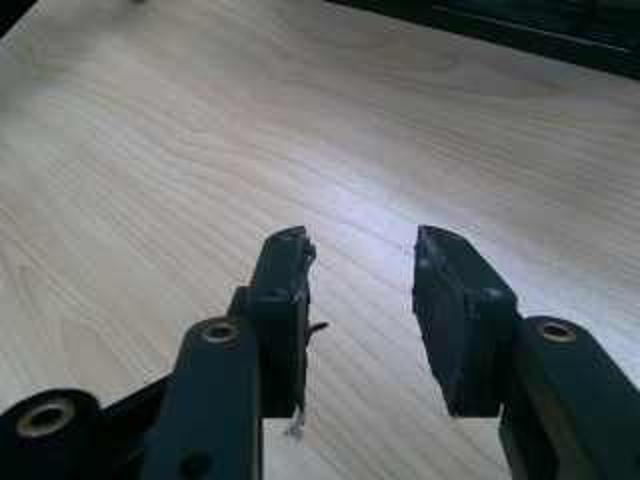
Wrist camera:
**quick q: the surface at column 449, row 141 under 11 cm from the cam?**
nope

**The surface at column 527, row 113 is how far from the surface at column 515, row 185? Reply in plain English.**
The distance of the surface at column 515, row 185 from the surface at column 527, row 113 is about 3.6 cm.

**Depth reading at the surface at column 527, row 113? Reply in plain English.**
The camera sees the surface at column 527, row 113 at a depth of 18.5 cm.

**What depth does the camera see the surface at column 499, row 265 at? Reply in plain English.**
From the lens, the surface at column 499, row 265 is about 16.3 cm away.

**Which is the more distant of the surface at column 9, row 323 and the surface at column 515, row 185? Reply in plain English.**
Given the surface at column 9, row 323 and the surface at column 515, row 185, the farther one from the lens is the surface at column 9, row 323.

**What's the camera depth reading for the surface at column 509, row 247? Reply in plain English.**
From where the picture was taken, the surface at column 509, row 247 is about 16.5 cm away.

